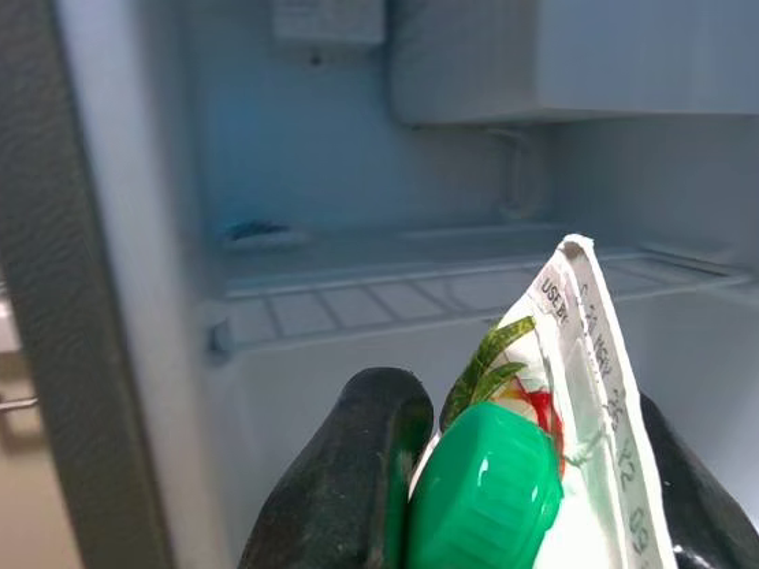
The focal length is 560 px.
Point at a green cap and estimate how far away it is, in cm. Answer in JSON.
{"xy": [483, 505], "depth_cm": 6.9}
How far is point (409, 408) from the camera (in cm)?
8.4
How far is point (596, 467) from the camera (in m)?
0.07
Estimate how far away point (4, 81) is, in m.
0.12
